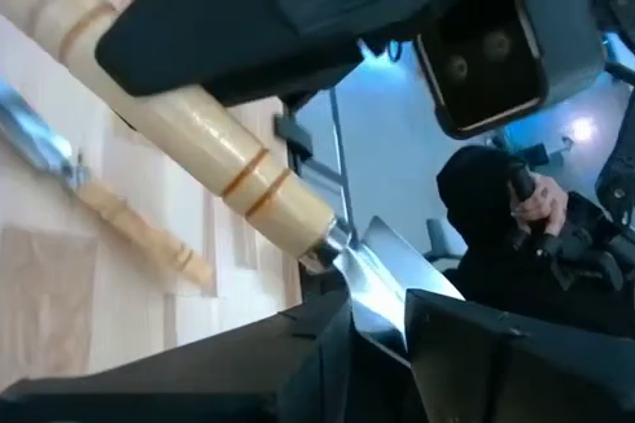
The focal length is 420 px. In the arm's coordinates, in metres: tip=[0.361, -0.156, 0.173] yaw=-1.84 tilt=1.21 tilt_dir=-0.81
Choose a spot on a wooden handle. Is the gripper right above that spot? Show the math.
Wooden handle: pixel (215, 151)
Spot straight below the gripper: (54, 402)
Gap right in the image ≈ -0.050 m, after correcting for the viewing angle (in raw pixels, the point is right of the landing spot)
Gap up in the image ≈ 0.026 m
Image right, in the arm's axes = (cos(yaw), sin(yaw)) = (cos(-1.84), sin(-1.84)) = (-0.266, -0.964)
Image up, in the arm's axes = (-sin(yaw), cos(yaw)) = (0.964, -0.266)
Move = gap right × image right + gap up × image up = -0.050 × (-0.266, -0.964) + 0.026 × (0.964, -0.266) = (0.038, 0.041) m
Goal = tip + move = (0.361, -0.156) + (0.038, 0.041) = (0.399, -0.115) m
Distance to move = √(0.038² + 0.041²) = 0.056 m
Lined up (within 0.02 m)? 0.056 ≥ 0.02, so no
